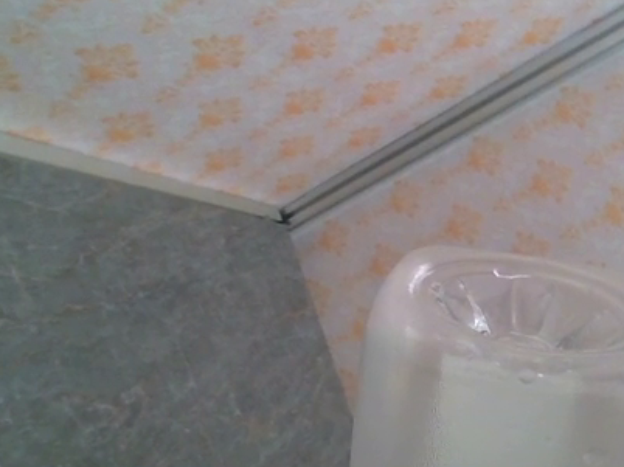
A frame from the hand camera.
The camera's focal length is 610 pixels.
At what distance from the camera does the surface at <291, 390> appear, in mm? 699 mm
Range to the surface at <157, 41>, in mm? 534 mm
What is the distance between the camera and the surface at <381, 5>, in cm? 58.0 cm
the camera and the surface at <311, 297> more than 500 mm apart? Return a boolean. true
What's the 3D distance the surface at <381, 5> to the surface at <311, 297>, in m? 0.398 m
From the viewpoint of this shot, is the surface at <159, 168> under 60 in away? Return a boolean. true
